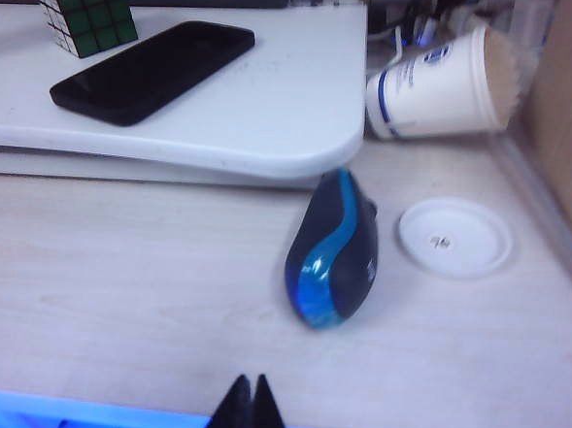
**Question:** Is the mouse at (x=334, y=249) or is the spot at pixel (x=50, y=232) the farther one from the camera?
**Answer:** Depth comparison of the mouse at (x=334, y=249) and the spot at pixel (x=50, y=232): the farther is the spot at pixel (x=50, y=232).

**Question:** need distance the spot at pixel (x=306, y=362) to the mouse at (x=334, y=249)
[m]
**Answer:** From the spot at pixel (x=306, y=362) to the mouse at (x=334, y=249) it is 0.063 metres.

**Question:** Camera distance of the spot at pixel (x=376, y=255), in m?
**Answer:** From where the picture was taken, the spot at pixel (x=376, y=255) is about 0.226 metres away.

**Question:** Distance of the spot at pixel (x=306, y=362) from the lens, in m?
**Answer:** The distance between the lens and the spot at pixel (x=306, y=362) is 0.226 metres.

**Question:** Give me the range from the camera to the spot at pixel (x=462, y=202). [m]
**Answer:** The distance between the lens and the spot at pixel (x=462, y=202) is 0.295 metres.

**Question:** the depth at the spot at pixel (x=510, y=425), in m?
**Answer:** Seen from the camera, the spot at pixel (x=510, y=425) lies at a depth of 0.198 metres.

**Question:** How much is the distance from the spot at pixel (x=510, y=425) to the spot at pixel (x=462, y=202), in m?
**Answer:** As the crow flies, the spot at pixel (x=510, y=425) to the spot at pixel (x=462, y=202) is 0.142 metres.

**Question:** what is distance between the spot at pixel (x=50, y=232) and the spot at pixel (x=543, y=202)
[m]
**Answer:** The real-world distance between the spot at pixel (x=50, y=232) and the spot at pixel (x=543, y=202) is approximately 0.324 metres.

